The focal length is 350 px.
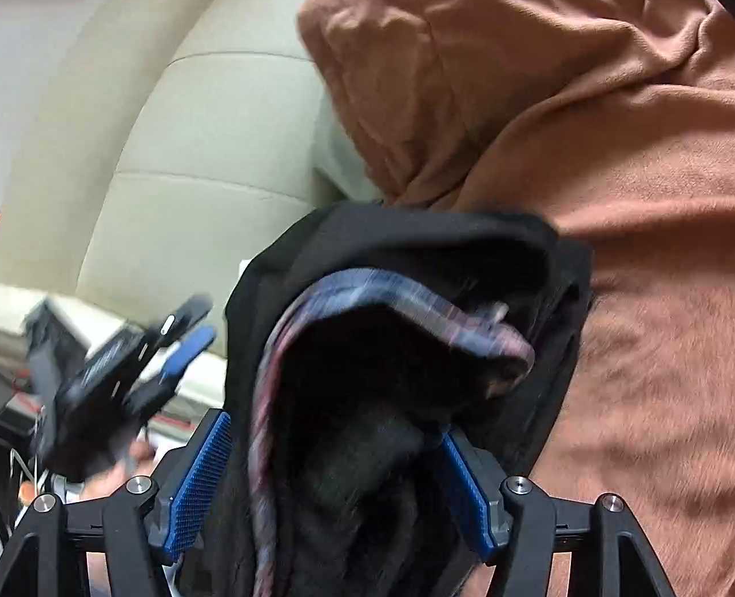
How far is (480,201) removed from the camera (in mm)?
235

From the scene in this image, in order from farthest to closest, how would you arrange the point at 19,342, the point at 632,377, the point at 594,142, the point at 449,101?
the point at 19,342, the point at 449,101, the point at 594,142, the point at 632,377

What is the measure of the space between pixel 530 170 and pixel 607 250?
0.296 ft

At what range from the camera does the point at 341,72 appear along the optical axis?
29.2cm

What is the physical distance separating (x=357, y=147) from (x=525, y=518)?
0.350 metres

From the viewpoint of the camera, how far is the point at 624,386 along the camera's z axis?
97mm

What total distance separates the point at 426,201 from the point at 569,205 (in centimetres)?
16.7

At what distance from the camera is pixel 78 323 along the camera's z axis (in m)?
0.464

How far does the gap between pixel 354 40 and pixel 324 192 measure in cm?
25.8

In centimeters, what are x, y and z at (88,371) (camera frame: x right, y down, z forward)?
(-18.4, 4.5, 18.4)

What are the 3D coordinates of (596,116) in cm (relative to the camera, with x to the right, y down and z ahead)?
(13.4, -10.7, 15.7)

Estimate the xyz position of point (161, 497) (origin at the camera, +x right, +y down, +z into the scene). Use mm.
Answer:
(-48, 47, 66)

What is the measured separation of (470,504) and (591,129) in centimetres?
19.4

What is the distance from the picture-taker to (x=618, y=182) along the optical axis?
127 millimetres

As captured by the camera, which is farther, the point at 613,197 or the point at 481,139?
the point at 481,139

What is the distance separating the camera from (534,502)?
0.070 meters

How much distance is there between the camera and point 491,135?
0.246m

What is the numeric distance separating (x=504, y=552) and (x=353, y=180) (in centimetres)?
38.7

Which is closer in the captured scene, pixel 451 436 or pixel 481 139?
pixel 451 436

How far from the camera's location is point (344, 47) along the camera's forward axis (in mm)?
262

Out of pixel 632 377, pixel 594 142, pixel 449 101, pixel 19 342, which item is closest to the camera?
pixel 632 377

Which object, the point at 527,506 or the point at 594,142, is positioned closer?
the point at 527,506

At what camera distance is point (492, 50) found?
19.2 centimetres
